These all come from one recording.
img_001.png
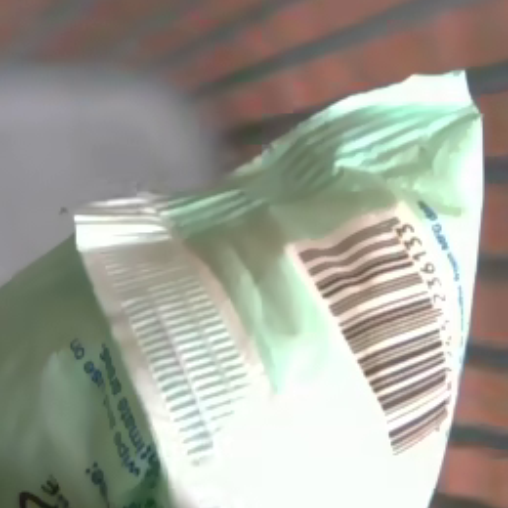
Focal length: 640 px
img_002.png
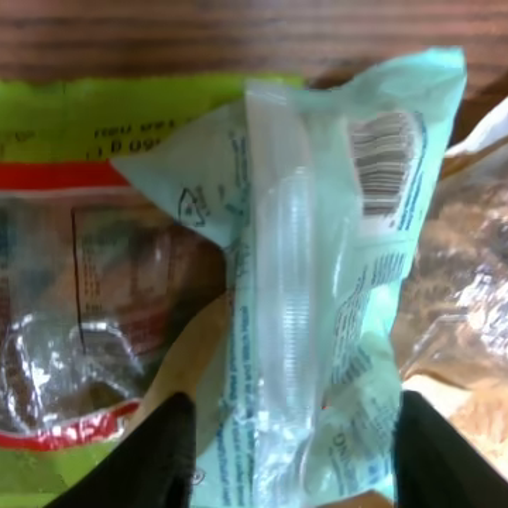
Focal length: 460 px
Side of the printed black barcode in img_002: right.
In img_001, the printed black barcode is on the right.
